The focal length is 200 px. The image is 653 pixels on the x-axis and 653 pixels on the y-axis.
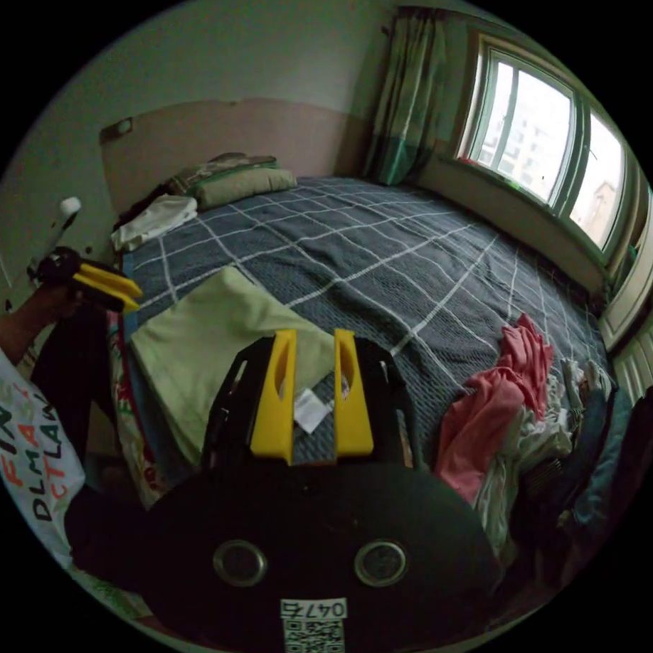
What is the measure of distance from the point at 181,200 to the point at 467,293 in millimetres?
1321

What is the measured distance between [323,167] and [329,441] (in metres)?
2.235

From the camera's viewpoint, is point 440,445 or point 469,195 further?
point 469,195

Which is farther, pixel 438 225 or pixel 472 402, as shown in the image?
pixel 438 225

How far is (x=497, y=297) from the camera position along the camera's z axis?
653mm

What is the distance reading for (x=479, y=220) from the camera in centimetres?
147.8

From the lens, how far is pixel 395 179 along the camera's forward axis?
168.9 centimetres

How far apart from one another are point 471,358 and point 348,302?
0.352m

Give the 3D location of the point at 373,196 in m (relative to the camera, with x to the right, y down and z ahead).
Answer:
(0.341, -0.936, 1.260)

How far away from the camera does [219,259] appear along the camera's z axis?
1.805ft

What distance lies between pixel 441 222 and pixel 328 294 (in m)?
1.164

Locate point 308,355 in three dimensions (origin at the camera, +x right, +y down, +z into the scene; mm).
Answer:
(-33, 51, 356)

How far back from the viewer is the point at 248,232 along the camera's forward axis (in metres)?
0.690

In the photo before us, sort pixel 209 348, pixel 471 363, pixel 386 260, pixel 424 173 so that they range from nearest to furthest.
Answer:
pixel 209 348
pixel 471 363
pixel 386 260
pixel 424 173

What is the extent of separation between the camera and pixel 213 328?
0.364 m

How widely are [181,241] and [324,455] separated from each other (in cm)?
83.8

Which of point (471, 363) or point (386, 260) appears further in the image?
point (386, 260)

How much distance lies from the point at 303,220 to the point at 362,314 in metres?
0.560

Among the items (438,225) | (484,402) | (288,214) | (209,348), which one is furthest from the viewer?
(438,225)

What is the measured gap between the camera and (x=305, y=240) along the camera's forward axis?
2.163ft

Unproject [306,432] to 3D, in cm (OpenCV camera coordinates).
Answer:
(-3.2, 16.8, 29.1)

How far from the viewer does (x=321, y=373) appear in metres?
0.354

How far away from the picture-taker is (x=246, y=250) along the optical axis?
0.594 m
